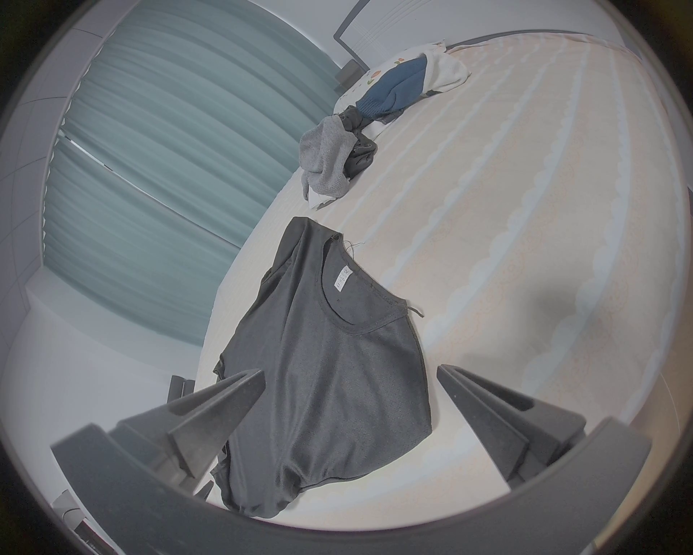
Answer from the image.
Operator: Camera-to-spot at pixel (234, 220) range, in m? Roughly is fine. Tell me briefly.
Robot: Close to 1.39 meters.
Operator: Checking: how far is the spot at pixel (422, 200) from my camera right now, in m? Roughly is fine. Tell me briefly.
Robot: That's 0.20 meters.
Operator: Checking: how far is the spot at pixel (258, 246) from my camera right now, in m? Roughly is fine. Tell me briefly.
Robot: I'd estimate 0.77 meters.
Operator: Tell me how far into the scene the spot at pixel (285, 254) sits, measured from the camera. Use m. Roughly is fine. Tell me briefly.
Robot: I'd estimate 0.37 meters.
